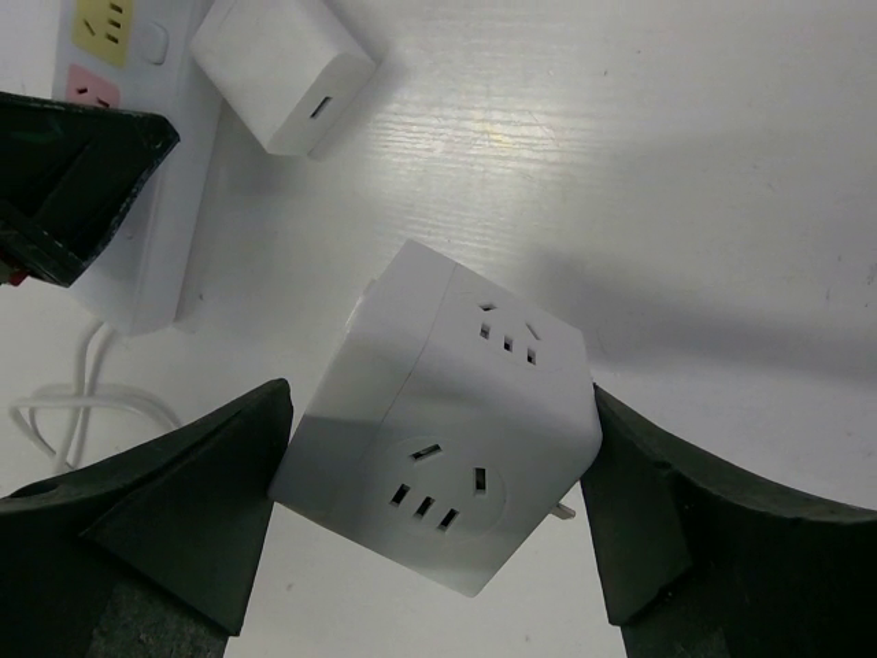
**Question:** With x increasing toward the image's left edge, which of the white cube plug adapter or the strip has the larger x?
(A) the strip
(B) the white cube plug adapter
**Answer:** A

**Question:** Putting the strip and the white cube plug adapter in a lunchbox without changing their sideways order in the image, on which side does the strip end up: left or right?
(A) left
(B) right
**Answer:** A

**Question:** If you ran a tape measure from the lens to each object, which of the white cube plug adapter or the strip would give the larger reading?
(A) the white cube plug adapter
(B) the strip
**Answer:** B

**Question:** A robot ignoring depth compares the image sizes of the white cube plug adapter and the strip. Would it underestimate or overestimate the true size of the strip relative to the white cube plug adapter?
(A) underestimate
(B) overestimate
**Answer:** A

